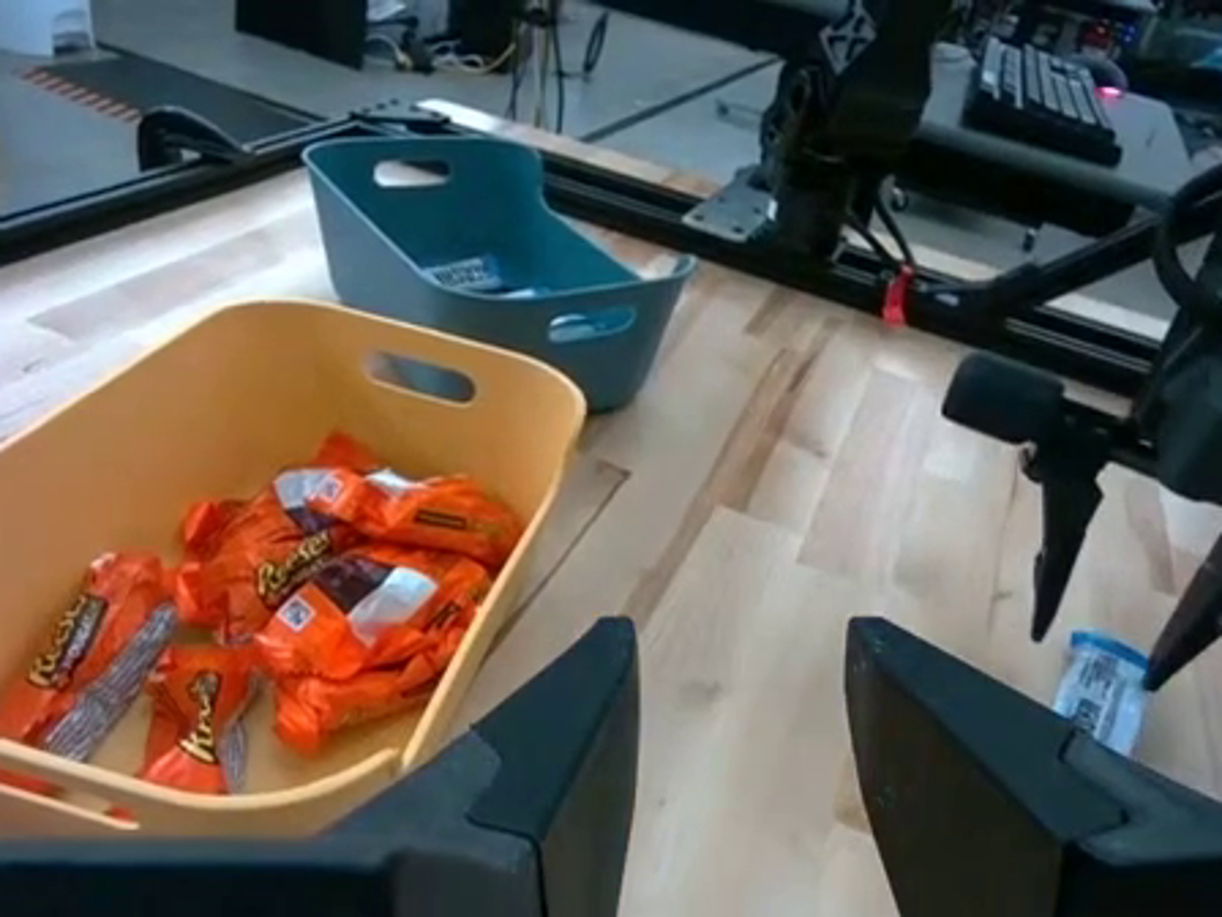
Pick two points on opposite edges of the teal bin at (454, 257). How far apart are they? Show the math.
Real size: about 19.8 cm
Opposite edges: (310, 171), (668, 326)
Size in the image = sqrt((668 - 310)^2 + (326 - 171)^2) = 390 px
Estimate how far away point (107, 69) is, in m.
3.406
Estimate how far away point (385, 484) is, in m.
0.307
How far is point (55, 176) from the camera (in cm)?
258.4
